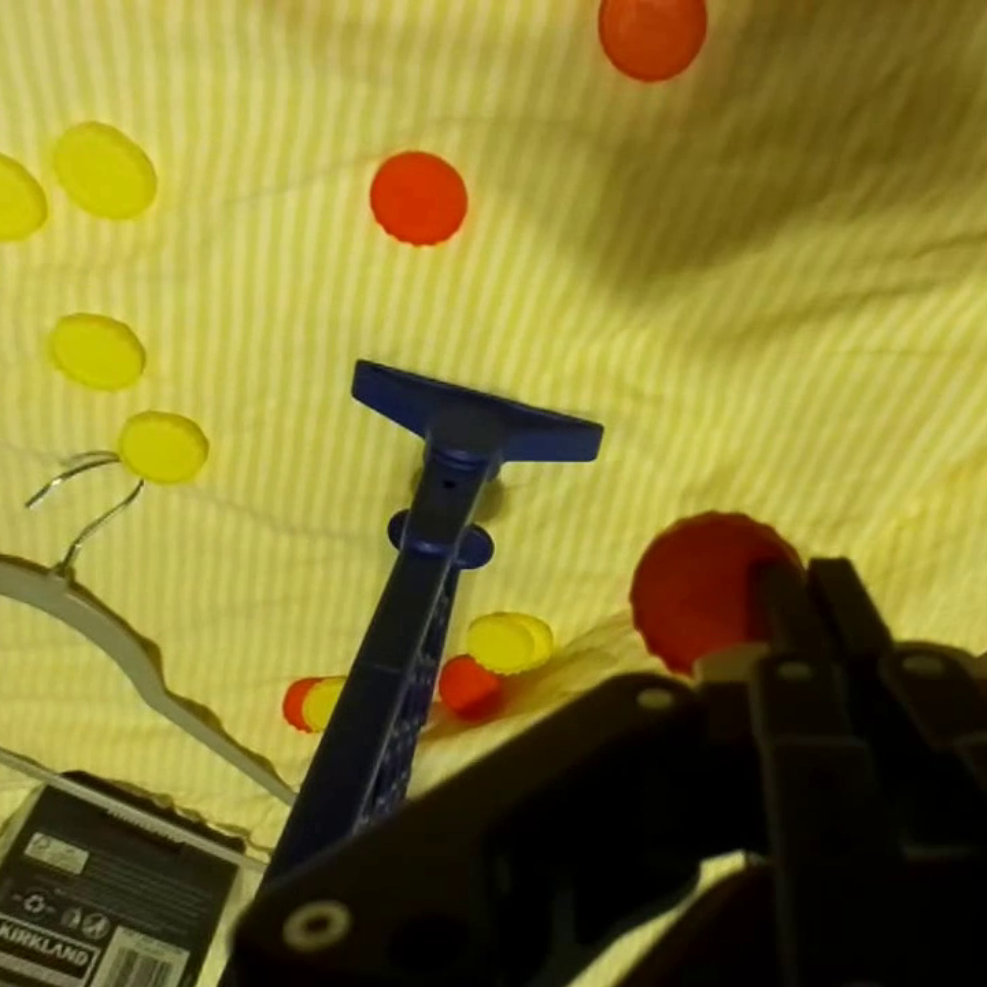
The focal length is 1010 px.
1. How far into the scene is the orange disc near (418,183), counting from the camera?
roughly 33.4cm
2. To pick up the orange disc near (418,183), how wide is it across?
roughly 3.2cm
